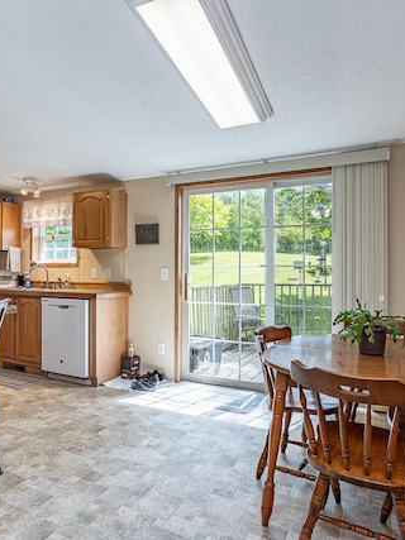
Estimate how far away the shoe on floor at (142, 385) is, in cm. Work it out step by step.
Endpoints: (130, 384), (156, 386)
Physical span ~ 25.9 cm
Span in pixels = sqrt((156 - 130)**2 + (386 - 384)**2) = 26 px
Focal length ~ 370 px
Distance = focal length * physical span / span in pixels = 370 * 25.9 / 26 = 368.6 cm
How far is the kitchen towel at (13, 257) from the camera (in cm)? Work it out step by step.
Endpoints: (14, 246), (14, 272)
Physical span ~ 35.4 cm
Span in pixels = 272 - 246 = 26 px
Distance = focal length * physical span / span in pixels = 370 * 35.4 / 26 = 503.8 cm
